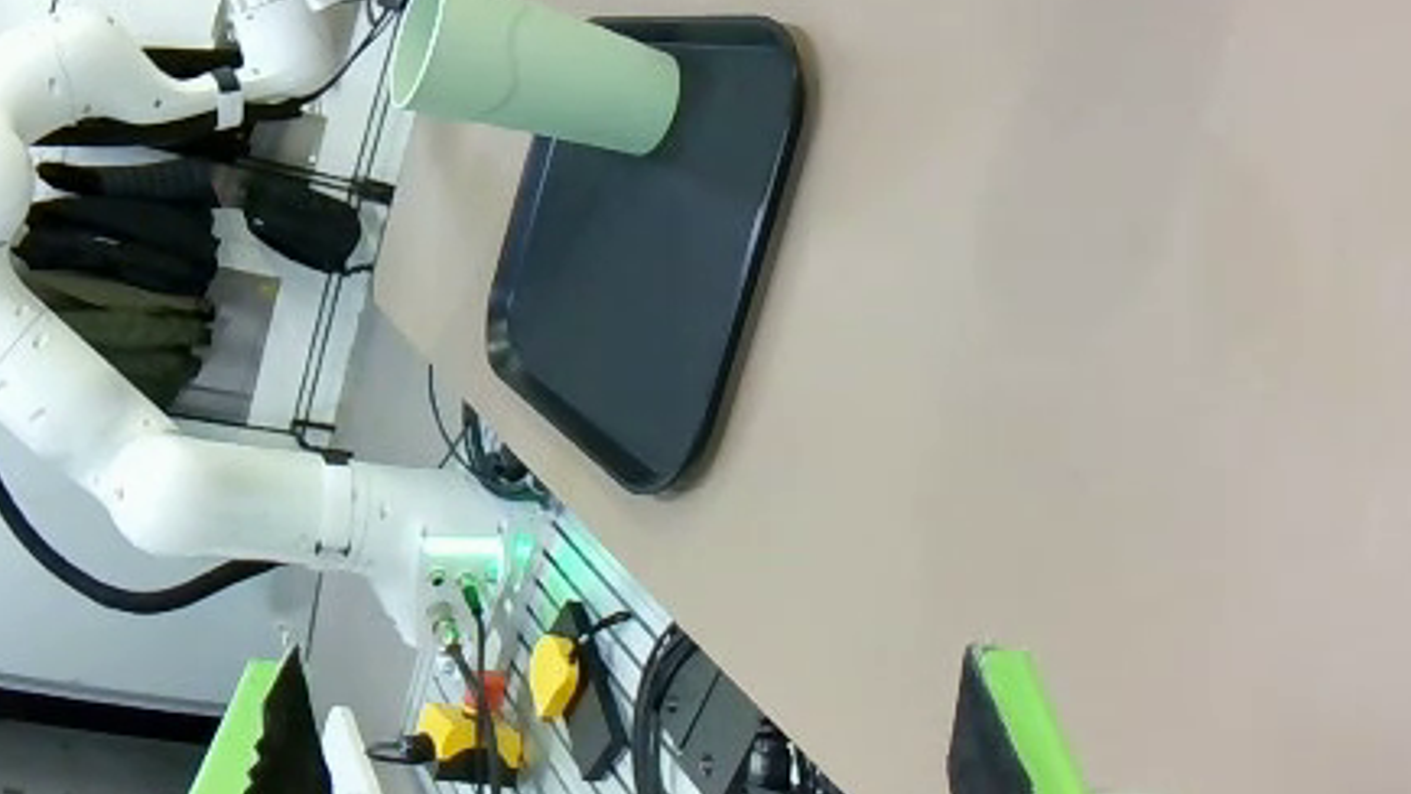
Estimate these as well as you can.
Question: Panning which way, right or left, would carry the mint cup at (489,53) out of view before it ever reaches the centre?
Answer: Right.

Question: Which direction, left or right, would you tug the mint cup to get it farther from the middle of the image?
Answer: Left.

